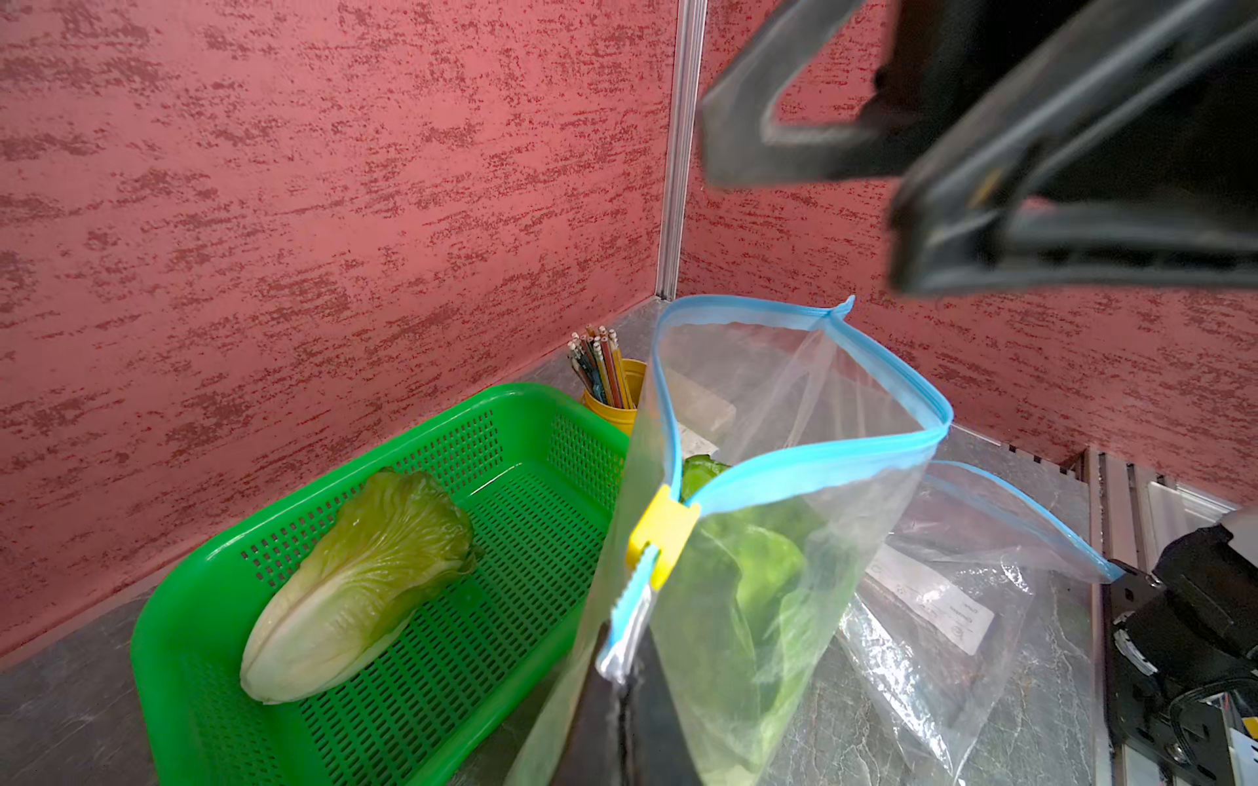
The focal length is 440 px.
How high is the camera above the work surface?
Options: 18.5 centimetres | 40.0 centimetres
40.0 centimetres
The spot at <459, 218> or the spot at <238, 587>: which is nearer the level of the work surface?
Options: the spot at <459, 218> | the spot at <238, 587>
the spot at <238, 587>
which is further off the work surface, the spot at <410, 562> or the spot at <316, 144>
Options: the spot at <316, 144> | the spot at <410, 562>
the spot at <316, 144>
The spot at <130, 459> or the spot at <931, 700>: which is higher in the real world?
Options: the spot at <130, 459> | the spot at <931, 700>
the spot at <130, 459>
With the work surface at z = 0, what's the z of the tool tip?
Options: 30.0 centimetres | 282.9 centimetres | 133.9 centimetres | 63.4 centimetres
30.0 centimetres
